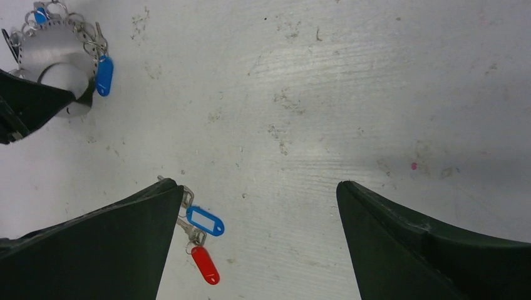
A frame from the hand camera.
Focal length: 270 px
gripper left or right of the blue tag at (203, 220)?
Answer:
right
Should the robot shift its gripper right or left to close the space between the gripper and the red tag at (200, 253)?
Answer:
left
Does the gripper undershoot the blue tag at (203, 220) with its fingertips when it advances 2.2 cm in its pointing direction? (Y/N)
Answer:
Y
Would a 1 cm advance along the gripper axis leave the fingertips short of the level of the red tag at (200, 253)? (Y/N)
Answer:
Y
